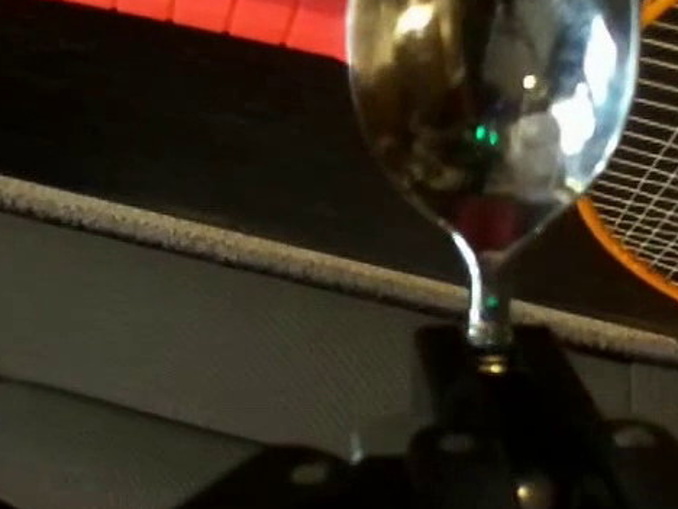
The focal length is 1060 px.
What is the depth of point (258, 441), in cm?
119.1
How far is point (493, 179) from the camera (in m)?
0.164
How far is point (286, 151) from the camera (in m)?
0.463
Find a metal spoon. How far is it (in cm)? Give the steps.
Pixel: (494, 54)
Opposite edges: (347, 48), (635, 70)
Apparent size = sqrt((635 - 347)^2 + (70 - 48)^2) = 289 px
True size: about 4.4 cm
Distance from the camera = focal length * true size / apparent size = 1060 * 4.4 / 289 = 16.1 cm
